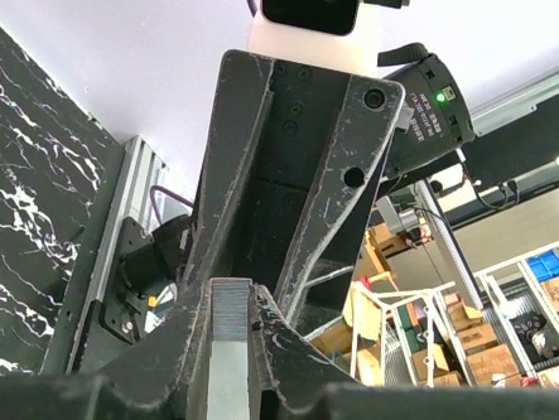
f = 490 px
distance from camera to the surface at x=468, y=231?
=> 410.8 cm
Please tell me the depth of the surface at x=312, y=54 as seen from the camera.
=> 21.8 cm
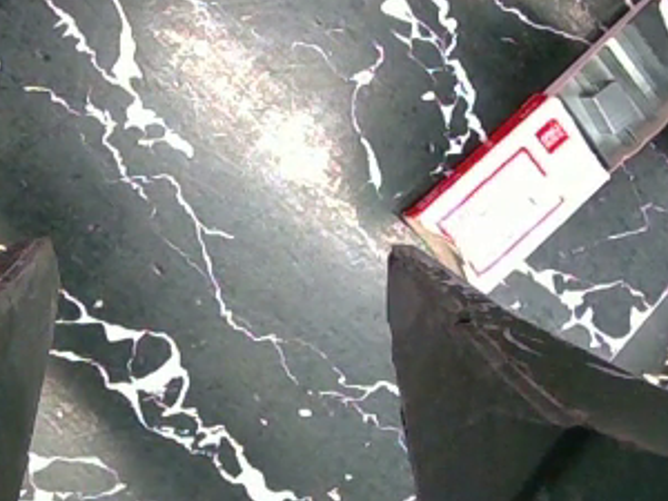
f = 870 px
distance from camera to the surface at x=205, y=437?
=> 30.9 cm
Please tell me the depth of the surface at x=475, y=116 as seen from the camera.
=> 32.0 cm
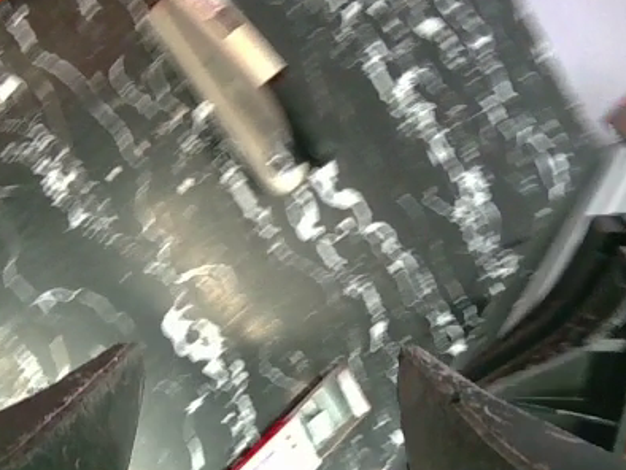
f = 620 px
distance from camera to the surface at x=291, y=172?
=> 45.8 cm
Please tell me the depth of the surface at x=296, y=396 as seen from the camera.
=> 42.3 cm
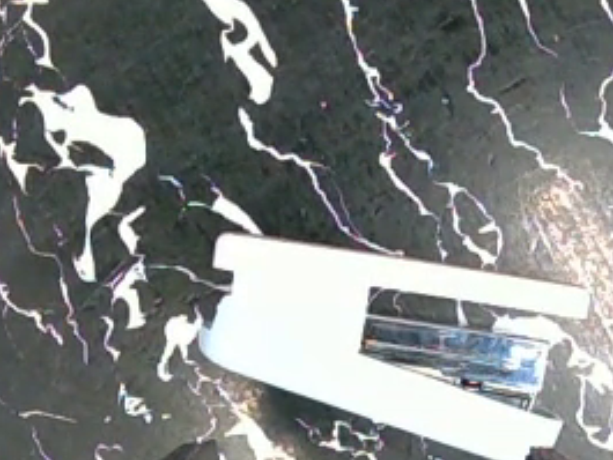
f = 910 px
distance from camera to the surface at x=399, y=246?
=> 27.2 cm
Please tell me the depth of the surface at x=264, y=438 as seen from the camera.
=> 27.3 cm
